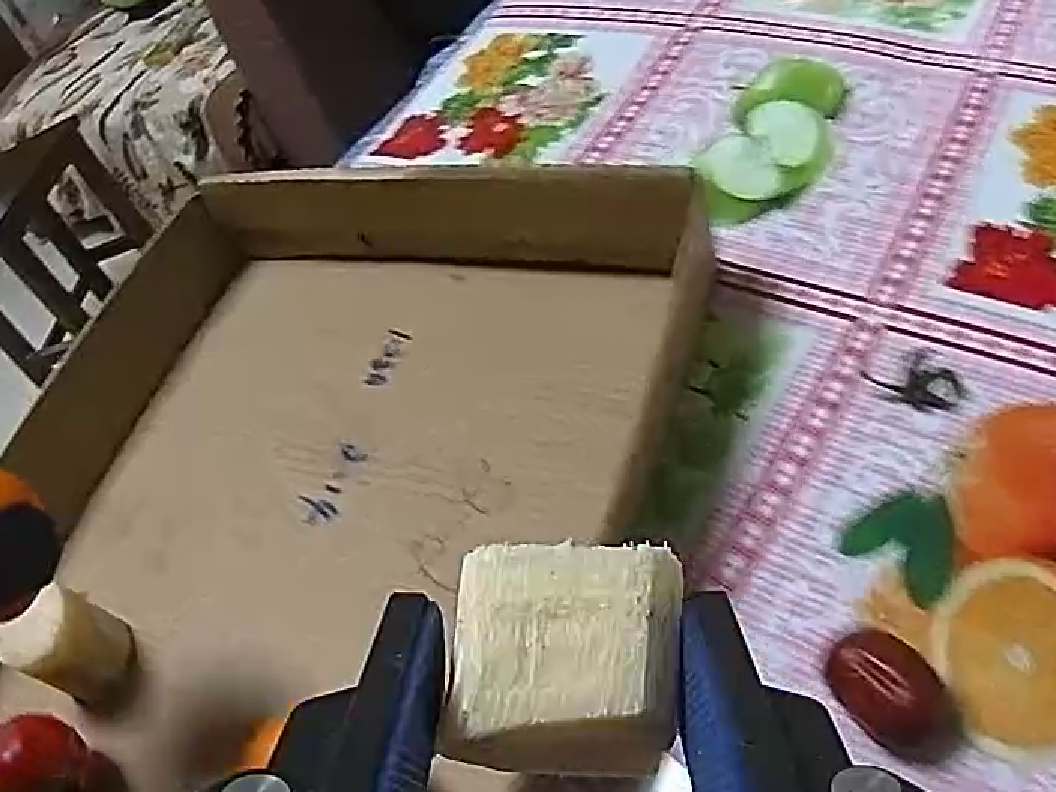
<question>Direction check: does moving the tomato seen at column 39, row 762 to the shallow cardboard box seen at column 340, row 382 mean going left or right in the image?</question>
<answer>right</answer>
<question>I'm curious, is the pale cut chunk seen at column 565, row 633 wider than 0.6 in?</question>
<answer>yes</answer>
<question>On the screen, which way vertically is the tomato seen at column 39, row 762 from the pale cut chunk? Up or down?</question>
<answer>down</answer>
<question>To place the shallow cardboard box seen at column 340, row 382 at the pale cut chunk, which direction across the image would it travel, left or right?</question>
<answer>right</answer>
